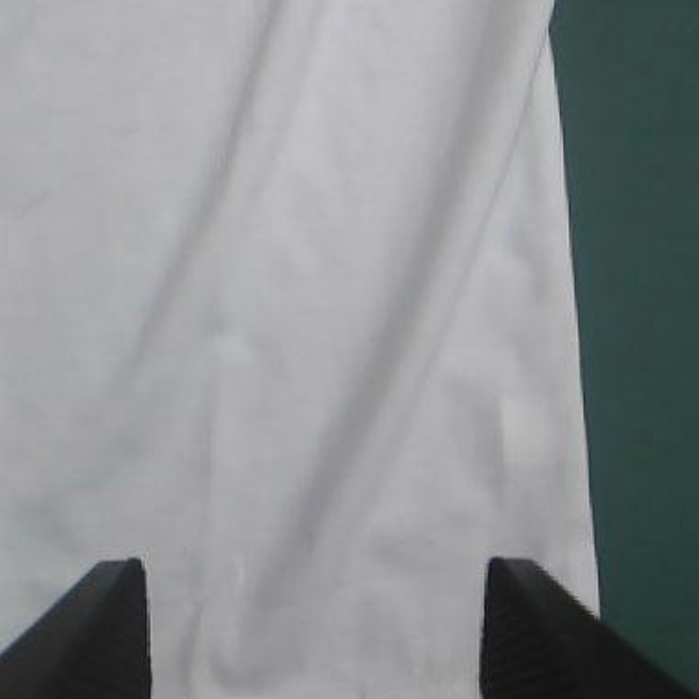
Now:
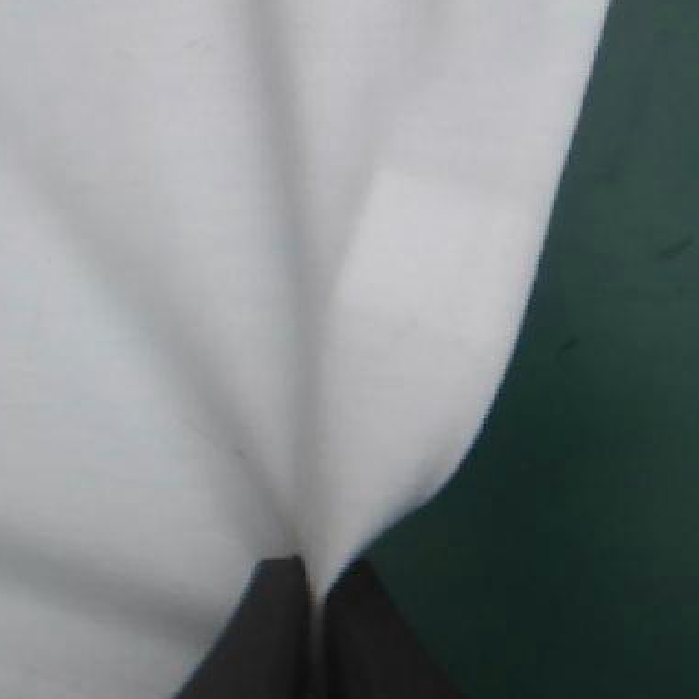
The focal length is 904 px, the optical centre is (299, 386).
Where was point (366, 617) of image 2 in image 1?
on the gripper
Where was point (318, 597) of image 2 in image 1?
on the gripper
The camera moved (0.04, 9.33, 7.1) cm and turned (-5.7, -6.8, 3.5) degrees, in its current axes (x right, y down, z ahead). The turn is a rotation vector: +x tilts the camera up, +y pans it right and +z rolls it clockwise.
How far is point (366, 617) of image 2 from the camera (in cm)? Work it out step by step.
Same point in image 1: it moves with the camera, so can't triangulate
Depth by eye ≈ 10.0 cm
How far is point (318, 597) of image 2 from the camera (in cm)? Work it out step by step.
Same point in image 1: it moves with the camera, so can't triangulate
Depth by eye ≈ 10.7 cm
